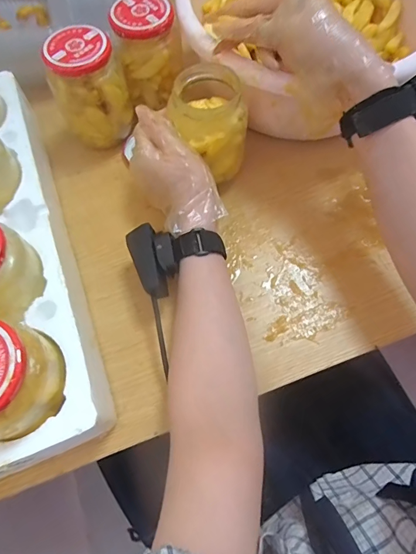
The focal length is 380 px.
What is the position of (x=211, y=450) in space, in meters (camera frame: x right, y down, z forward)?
(0.003, 0.125, 0.272)

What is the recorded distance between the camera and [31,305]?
12.89 inches

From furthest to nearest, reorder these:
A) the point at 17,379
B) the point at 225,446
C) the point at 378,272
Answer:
the point at 378,272
the point at 225,446
the point at 17,379

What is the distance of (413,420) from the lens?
1.630ft

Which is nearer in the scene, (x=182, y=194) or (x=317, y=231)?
(x=182, y=194)

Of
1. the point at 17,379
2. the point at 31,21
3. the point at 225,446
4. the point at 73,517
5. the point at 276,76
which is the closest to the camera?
the point at 17,379

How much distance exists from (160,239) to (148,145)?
0.099 meters

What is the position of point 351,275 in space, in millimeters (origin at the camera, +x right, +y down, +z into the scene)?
(156, -2, 412)

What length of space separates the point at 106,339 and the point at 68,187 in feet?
0.652

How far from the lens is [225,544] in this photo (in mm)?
219

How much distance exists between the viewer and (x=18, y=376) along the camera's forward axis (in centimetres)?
24.8

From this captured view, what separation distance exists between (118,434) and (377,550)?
8.65 inches

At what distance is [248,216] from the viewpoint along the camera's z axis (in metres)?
0.443

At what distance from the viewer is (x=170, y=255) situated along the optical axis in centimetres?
35.5

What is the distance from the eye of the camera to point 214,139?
380mm

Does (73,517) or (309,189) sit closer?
(309,189)

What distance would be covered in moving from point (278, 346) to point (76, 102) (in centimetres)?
33.9

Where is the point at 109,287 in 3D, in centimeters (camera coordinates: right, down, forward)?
(-10.7, 1.2, 41.1)

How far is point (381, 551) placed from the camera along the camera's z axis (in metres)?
0.245

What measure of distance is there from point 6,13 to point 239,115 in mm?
402

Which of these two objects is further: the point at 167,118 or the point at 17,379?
the point at 167,118

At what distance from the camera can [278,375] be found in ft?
1.196

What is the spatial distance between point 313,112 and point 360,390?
1.175ft
